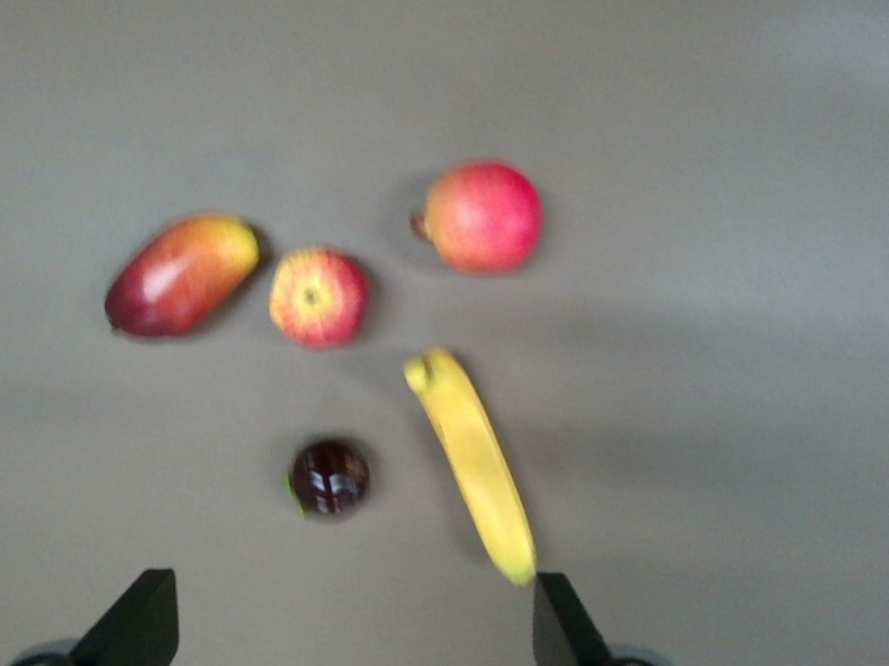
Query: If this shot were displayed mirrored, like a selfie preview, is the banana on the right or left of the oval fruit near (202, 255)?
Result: Left
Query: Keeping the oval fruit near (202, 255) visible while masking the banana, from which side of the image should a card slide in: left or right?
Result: Right
